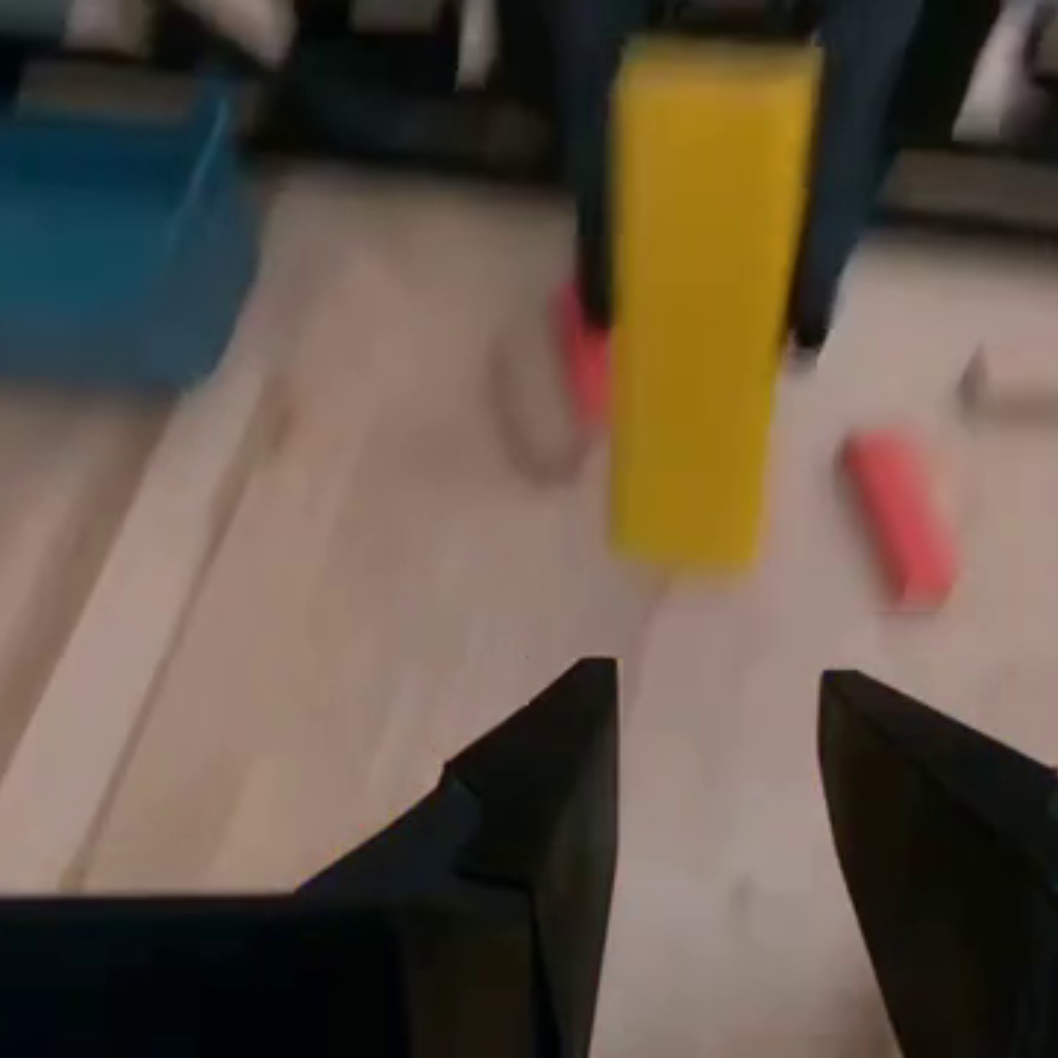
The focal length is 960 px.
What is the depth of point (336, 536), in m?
0.409
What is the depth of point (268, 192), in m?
0.503
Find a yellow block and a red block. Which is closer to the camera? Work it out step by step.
Yellow block: pixel (712, 107), depth ≈ 12.2 cm
Red block: pixel (912, 542), depth ≈ 38.7 cm
Depths: 12.2 < 38.7
Answer: yellow block
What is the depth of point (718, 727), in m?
0.368
